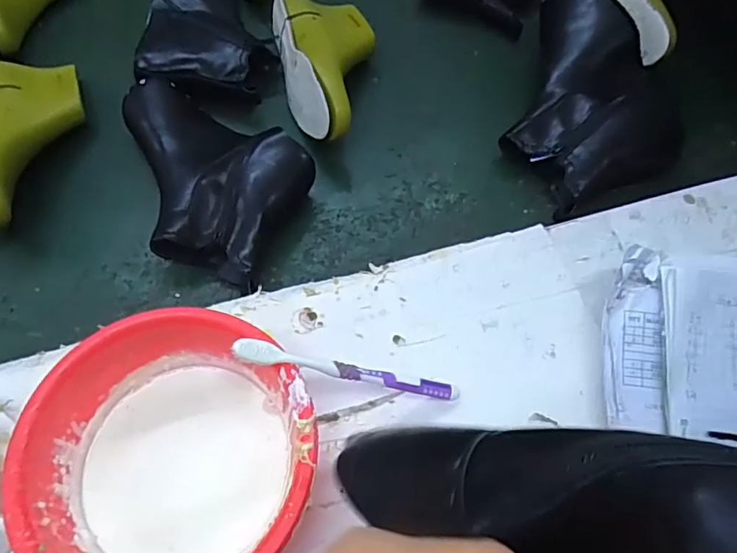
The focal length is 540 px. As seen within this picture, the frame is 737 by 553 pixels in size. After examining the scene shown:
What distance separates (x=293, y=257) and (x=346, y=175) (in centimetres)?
12.1

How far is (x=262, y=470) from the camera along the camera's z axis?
39.6 centimetres

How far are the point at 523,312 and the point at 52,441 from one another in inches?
14.85

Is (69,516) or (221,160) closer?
(69,516)

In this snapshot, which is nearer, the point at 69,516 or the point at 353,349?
the point at 69,516

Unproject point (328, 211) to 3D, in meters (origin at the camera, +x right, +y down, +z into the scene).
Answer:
(-0.043, -0.067, 0.559)

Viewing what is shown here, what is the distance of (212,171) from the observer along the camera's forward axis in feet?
1.72

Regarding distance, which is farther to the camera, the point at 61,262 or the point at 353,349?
the point at 61,262

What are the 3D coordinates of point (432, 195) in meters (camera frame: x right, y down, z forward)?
(0.066, -0.085, 0.573)

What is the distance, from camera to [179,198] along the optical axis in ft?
1.72

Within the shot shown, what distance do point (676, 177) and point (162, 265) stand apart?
54.5 centimetres

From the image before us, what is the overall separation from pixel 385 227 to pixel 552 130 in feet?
0.65

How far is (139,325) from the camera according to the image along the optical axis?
1.258ft

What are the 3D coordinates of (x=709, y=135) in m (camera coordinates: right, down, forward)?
(0.384, -0.159, 0.634)

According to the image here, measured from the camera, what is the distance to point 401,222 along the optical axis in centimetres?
55.4

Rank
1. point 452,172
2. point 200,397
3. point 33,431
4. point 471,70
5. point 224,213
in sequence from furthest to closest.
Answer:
point 471,70
point 452,172
point 224,213
point 200,397
point 33,431

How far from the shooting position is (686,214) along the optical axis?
0.53 m

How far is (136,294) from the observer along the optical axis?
1.667 feet

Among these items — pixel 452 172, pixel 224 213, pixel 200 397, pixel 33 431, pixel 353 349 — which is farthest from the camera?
pixel 452 172

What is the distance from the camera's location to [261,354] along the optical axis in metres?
0.36

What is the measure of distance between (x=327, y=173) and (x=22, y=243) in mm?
321

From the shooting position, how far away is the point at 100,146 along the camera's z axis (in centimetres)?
57.5

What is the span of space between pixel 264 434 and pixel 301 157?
269mm
